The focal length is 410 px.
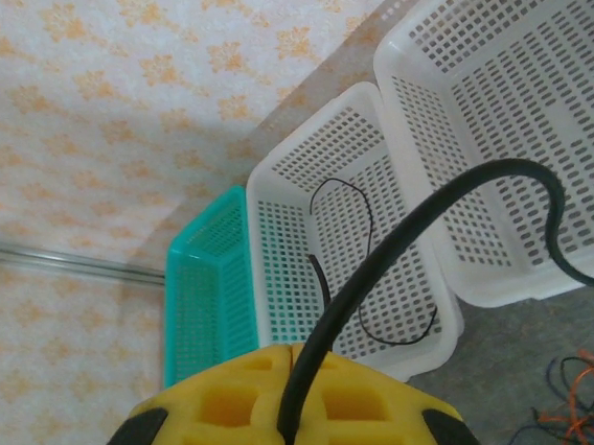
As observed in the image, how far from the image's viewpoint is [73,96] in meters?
0.567

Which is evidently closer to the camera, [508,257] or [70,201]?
[508,257]

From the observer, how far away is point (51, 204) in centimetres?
76.1

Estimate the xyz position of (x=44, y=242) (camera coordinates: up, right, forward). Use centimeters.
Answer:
(-4.3, -54.1, 86.6)

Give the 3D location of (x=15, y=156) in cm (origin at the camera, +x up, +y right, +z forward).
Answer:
(10.7, -45.3, 64.4)

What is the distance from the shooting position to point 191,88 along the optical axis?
0.588 m

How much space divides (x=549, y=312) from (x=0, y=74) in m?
0.702

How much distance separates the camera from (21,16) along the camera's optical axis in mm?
462

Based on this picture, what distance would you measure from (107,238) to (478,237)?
0.768 metres

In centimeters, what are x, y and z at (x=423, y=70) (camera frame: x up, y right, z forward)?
(19.4, 16.1, 51.5)

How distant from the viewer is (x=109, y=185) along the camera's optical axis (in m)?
0.741

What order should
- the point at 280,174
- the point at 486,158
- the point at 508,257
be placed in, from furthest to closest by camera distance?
1. the point at 280,174
2. the point at 486,158
3. the point at 508,257

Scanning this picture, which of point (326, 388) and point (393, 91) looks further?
point (393, 91)

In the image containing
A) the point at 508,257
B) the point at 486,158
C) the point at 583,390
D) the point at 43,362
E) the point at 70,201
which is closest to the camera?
the point at 583,390

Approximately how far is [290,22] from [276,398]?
539mm

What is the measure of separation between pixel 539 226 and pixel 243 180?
20.51 inches

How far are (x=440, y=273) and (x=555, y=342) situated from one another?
131mm

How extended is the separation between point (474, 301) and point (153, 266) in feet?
2.816

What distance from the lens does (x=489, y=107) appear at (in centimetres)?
48.0

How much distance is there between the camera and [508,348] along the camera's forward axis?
414mm

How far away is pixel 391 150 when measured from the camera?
44.9 centimetres

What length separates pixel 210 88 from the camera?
0.593 metres

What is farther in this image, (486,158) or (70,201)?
(70,201)
